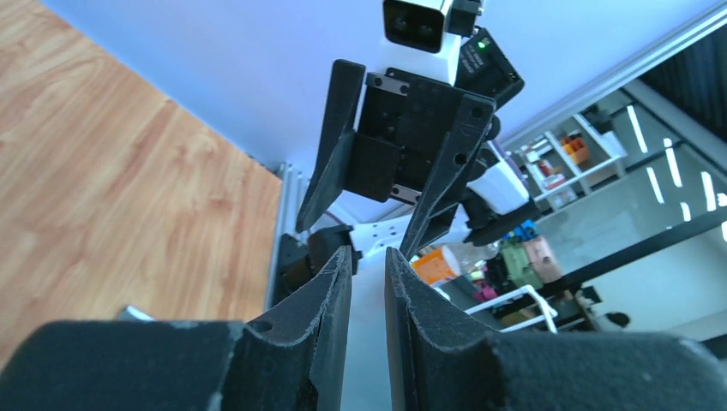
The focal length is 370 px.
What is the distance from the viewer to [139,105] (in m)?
0.582

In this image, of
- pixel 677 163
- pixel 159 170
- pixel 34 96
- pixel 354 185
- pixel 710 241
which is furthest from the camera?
pixel 677 163

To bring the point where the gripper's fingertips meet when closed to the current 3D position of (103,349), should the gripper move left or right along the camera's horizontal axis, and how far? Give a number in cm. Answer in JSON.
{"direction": "left", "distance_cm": 2.2}

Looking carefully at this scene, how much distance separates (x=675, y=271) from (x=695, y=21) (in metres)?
4.096

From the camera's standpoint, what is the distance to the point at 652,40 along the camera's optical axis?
2.352 feet

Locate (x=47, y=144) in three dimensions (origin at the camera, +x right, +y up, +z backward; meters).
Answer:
(-0.384, 0.077, -0.437)

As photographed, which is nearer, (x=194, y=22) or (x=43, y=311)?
(x=43, y=311)

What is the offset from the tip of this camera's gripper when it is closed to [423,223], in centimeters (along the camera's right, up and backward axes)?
(3.5, 0.8, -8.3)

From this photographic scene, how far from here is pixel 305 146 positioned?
82.3cm

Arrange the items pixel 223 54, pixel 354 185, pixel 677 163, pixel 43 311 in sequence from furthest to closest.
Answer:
pixel 677 163 > pixel 223 54 > pixel 43 311 > pixel 354 185

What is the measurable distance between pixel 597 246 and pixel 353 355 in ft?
14.013

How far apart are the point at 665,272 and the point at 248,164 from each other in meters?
4.548

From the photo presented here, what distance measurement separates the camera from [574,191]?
438.7 cm

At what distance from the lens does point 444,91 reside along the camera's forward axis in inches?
9.98

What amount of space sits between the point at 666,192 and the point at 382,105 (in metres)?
4.901

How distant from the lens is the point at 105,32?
610mm

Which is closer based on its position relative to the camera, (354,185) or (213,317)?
(354,185)

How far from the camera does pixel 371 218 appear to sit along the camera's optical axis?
0.917 metres

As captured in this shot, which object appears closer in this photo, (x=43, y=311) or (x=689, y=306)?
(x=43, y=311)

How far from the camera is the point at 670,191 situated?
396.8 cm

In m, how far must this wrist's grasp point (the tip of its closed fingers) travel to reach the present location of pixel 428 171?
0.152

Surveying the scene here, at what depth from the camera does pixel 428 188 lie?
0.775 ft

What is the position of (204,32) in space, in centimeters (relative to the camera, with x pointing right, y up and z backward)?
(-28.3, 30.2, -62.8)

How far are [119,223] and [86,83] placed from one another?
0.227 metres

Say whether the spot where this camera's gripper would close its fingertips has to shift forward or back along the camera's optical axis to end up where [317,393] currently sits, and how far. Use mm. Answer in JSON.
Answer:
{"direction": "back", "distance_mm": 90}

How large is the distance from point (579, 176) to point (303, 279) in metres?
4.424

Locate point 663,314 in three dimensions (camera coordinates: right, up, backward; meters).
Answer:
(3.057, -1.100, -3.812)
